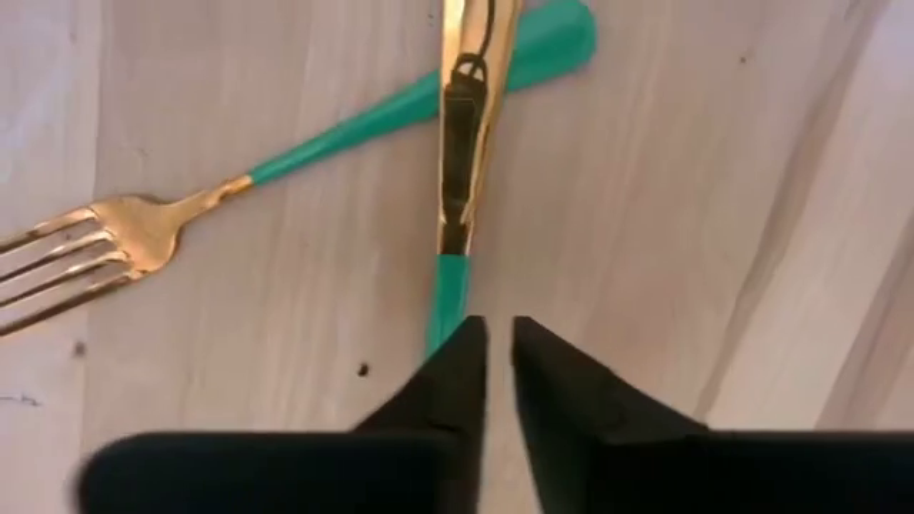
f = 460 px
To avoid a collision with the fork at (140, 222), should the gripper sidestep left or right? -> right
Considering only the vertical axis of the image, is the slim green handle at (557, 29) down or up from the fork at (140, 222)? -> up
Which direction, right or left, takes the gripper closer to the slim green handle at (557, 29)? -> right
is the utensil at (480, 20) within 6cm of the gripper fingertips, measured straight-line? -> no
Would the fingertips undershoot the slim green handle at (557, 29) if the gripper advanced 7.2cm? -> no
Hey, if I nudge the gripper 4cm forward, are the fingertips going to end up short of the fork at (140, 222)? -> no
